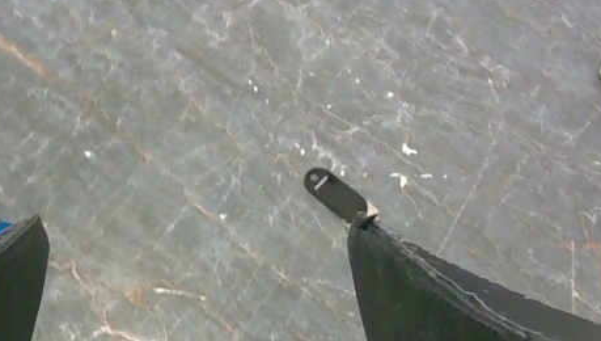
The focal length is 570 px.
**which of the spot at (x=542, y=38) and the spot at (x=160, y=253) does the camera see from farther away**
the spot at (x=542, y=38)

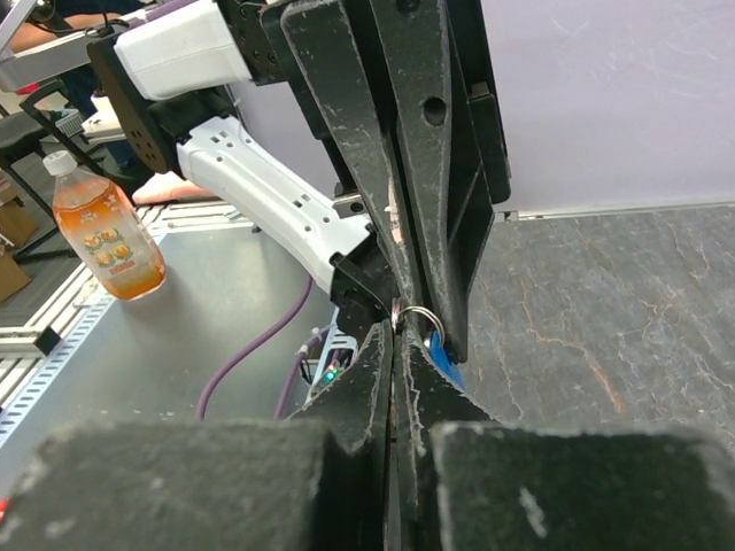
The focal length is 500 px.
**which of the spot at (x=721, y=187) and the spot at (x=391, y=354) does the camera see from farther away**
the spot at (x=721, y=187)

